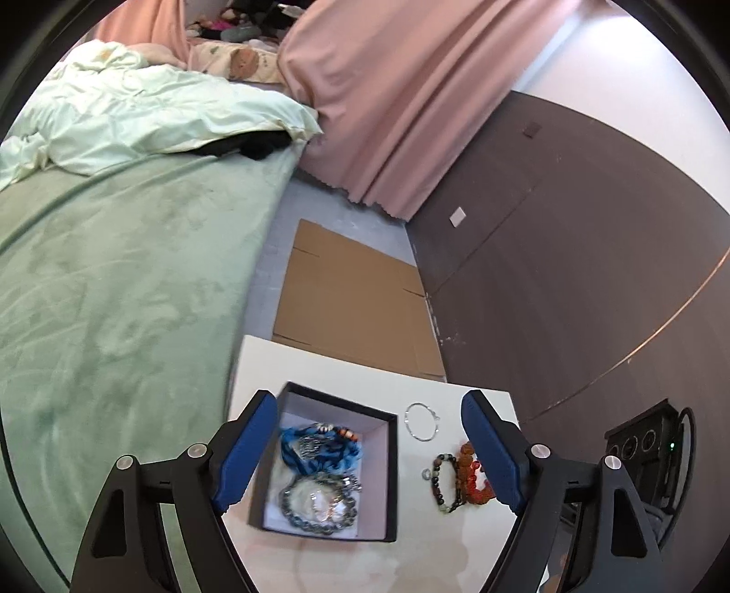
Operator: Where in the image can you see the white table? Format: JSON
Robot: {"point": [328, 365]}
Operator: Need depth of the dark wall panel @ x=570, y=250 from the camera. Measure in centimetres. Format: JSON
Robot: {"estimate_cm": 69.4}
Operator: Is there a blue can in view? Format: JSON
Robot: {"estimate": false}
Operator: Locate a black box and estimate the distance from the camera (centimetres). Format: JSON
Robot: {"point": [392, 456], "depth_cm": 21.0}
